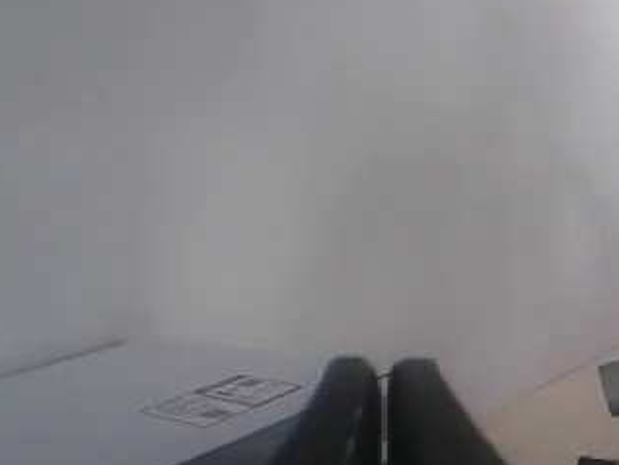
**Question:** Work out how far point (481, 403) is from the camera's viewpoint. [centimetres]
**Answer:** 128.2

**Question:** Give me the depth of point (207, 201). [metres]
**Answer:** 0.920

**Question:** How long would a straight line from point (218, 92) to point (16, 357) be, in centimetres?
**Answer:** 30.3

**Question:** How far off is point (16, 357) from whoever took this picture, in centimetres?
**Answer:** 79.5

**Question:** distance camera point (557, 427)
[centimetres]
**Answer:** 125.4

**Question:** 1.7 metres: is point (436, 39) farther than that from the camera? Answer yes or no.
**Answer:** no

